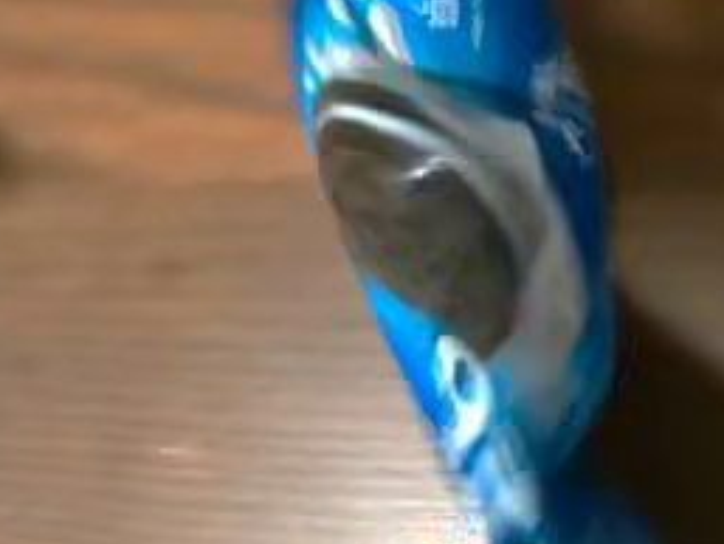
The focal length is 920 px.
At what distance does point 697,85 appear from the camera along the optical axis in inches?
6.26

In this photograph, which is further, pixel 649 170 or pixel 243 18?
pixel 243 18

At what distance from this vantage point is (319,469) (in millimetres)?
182

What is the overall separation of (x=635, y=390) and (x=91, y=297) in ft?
0.364

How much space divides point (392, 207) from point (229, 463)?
103mm

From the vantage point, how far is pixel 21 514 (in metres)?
0.202

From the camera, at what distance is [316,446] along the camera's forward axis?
0.182m

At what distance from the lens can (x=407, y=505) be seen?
178mm

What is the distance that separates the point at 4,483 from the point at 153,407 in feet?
0.129

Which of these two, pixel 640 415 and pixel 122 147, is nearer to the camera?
pixel 640 415

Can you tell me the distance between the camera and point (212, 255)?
187 millimetres

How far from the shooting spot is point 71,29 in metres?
0.193

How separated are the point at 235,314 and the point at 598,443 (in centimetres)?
7.5

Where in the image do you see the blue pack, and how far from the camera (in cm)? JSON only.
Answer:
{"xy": [454, 218], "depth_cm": 9.9}

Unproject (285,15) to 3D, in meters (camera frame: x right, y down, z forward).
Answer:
(-0.014, -0.049, 0.180)

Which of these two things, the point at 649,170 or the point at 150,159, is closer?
the point at 649,170

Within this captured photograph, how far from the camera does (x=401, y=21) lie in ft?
0.330

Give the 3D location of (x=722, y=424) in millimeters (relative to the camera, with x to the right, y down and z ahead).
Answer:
(66, 28, 160)
